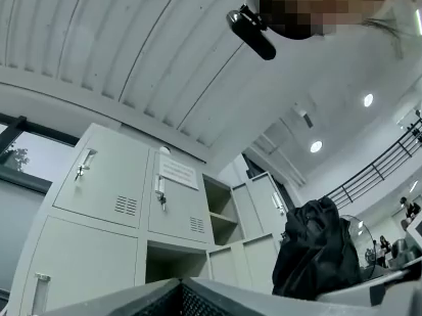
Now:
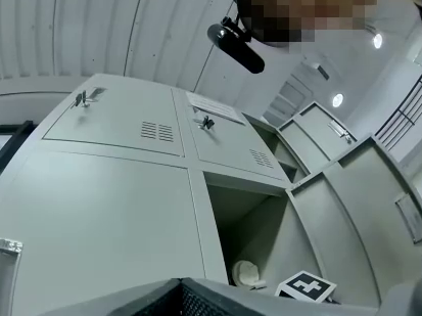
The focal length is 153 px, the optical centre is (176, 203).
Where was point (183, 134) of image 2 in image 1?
[143, 207]
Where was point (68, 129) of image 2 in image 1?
[69, 198]
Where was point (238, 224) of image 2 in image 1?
[178, 261]
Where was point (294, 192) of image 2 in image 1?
[211, 254]
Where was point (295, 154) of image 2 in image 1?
[238, 214]
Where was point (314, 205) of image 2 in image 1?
[224, 266]
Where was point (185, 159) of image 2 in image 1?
[138, 230]
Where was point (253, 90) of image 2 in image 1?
[233, 134]
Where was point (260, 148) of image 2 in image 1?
[200, 214]
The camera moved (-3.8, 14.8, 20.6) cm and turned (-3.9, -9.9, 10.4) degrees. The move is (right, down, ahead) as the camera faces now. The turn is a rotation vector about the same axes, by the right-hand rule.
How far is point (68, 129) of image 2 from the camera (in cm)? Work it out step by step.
Match in image 1: (69, 198)
Lens distortion: too large to triangulate
Depth ≈ 23.6 cm
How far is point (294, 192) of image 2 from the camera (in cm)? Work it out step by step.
Match in image 1: (211, 254)
Lens distortion: too large to triangulate
Depth ≈ 33.1 cm
